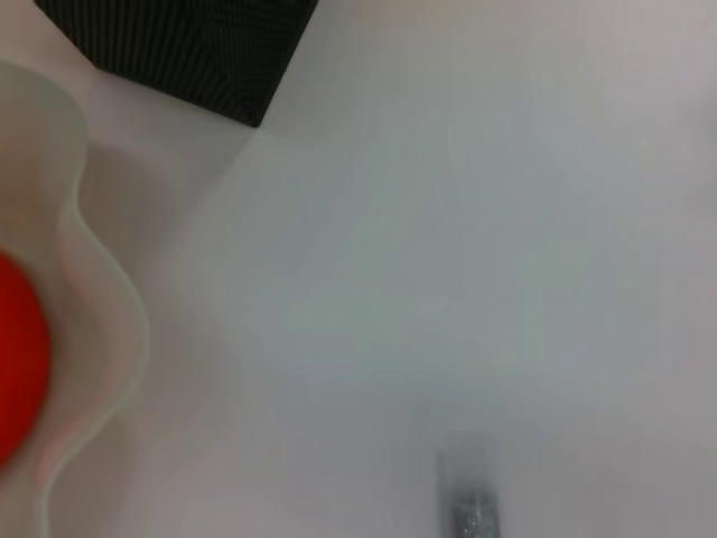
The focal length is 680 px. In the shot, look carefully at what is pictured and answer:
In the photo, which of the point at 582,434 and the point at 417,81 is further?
the point at 417,81

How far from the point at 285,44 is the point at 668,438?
180mm

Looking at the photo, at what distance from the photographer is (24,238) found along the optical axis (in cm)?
24.0

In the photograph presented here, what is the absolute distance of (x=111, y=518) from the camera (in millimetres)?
224

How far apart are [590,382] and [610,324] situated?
0.064 ft

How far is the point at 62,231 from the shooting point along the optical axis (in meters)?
0.19

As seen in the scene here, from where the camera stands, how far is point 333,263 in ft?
0.77

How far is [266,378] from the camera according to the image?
0.23 meters

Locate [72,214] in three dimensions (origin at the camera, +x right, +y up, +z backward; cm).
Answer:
(-7.5, 1.5, -18.5)

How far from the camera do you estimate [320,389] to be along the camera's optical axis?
22.5cm

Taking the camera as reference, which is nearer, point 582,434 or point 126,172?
point 582,434

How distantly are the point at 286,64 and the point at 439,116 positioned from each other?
5.9cm

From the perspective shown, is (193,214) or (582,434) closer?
(582,434)

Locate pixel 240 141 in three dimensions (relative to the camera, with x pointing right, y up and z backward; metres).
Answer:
(-0.040, 0.047, -0.247)

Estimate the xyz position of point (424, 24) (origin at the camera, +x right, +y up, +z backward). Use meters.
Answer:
(0.026, 0.090, -0.248)

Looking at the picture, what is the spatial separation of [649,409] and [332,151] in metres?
0.13

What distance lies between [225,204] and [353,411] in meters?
0.09

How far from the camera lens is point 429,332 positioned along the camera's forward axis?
0.736 ft

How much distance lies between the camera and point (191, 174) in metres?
0.25

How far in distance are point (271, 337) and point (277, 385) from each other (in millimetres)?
16

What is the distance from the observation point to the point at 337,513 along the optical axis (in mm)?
216
